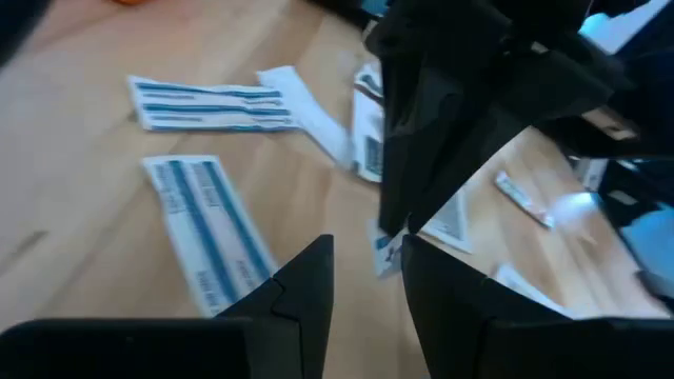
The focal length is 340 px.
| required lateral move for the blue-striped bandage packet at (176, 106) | left |
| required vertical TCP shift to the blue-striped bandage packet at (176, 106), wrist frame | 1.5 inches up |
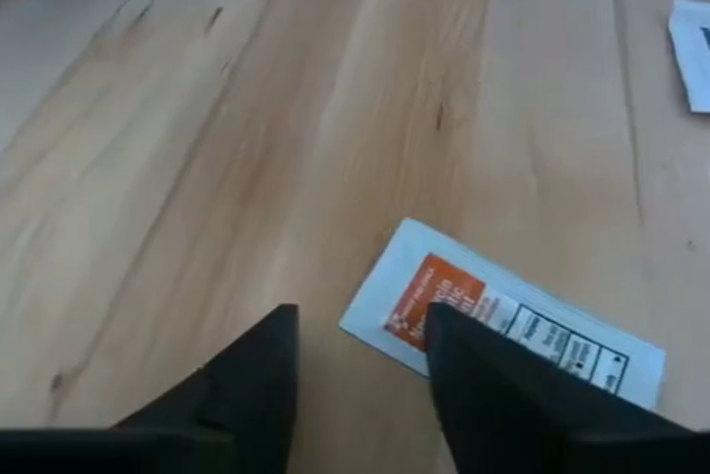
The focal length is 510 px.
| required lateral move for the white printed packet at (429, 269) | right |
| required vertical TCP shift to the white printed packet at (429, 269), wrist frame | 0.6 inches up |
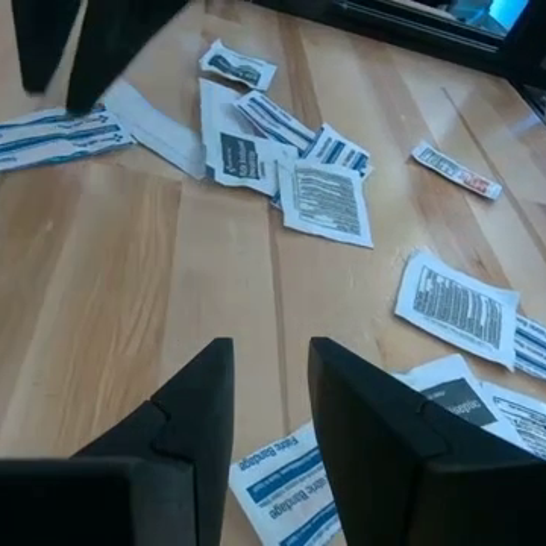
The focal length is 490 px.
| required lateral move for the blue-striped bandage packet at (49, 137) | left |
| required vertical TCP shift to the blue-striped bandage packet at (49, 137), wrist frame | 1.5 inches up |
